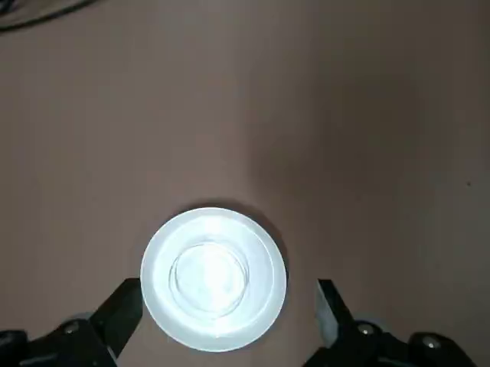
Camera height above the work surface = 38.1 cm
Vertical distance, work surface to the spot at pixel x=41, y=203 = 0.0 cm
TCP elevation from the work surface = 22.9 cm
